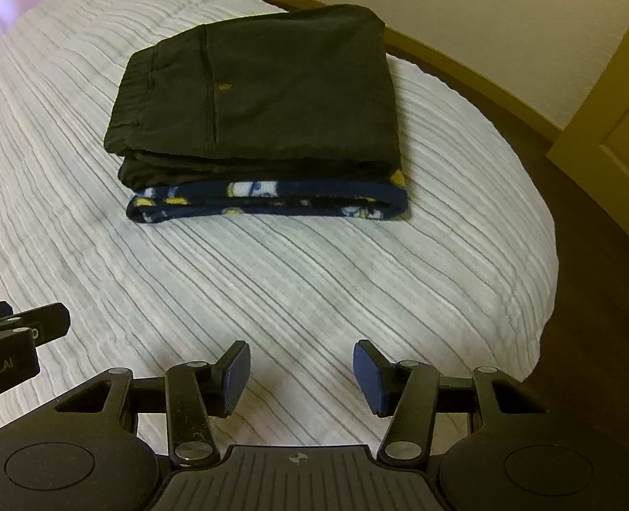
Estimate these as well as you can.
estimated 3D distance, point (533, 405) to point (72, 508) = 3.7in
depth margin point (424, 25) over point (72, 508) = 40.5in
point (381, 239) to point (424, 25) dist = 46.0in
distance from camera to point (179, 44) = 12.3in
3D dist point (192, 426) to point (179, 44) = 15.0in
